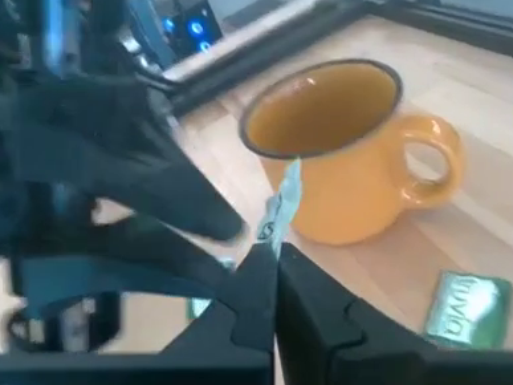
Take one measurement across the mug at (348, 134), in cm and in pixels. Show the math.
Physical span ~ 13.1 cm
Opposite edges: (314, 66), (392, 222)
Span in pixels = sqrt((392 - 314)**2 + (222 - 66)**2) = 174 px
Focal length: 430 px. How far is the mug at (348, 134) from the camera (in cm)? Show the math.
Depth = focal length * physical span / span in pixels = 430 * 13.1 / 174 = 32.4 cm
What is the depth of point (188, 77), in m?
0.639
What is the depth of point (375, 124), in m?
0.259
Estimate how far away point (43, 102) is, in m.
0.141
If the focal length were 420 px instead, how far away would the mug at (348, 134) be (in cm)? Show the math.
Depth = focal length * physical span / span in pixels = 420 * 13.1 / 174 = 31.6 cm
